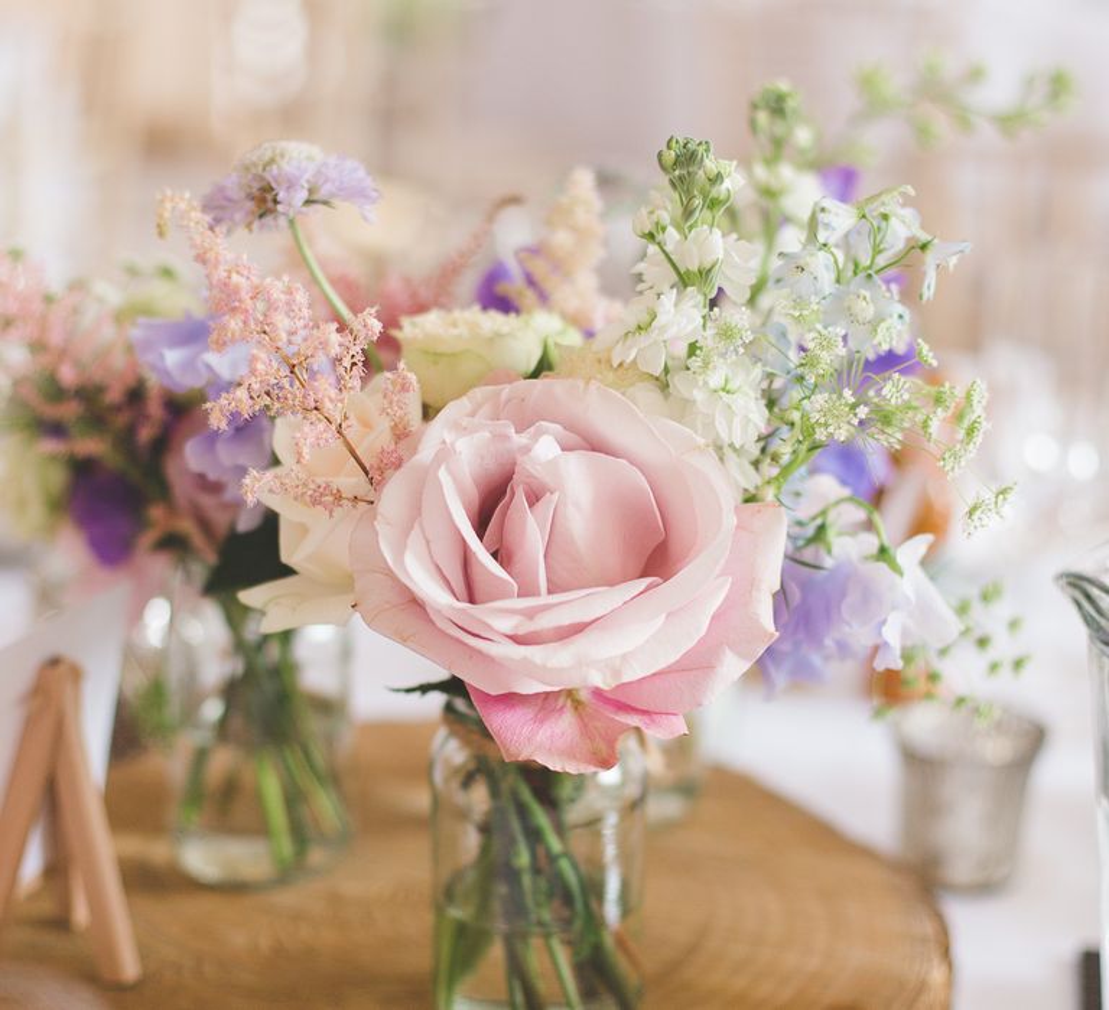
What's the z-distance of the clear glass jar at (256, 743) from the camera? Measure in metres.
Approx. 0.703 m

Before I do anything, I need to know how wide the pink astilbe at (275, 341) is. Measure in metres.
Approx. 0.045 m

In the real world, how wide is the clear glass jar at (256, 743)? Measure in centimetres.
Approx. 6.0 cm

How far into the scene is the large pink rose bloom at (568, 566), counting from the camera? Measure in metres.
Approx. 0.475 m

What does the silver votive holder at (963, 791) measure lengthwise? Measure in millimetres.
Approx. 68 mm

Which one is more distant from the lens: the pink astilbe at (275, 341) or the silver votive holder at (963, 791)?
The silver votive holder

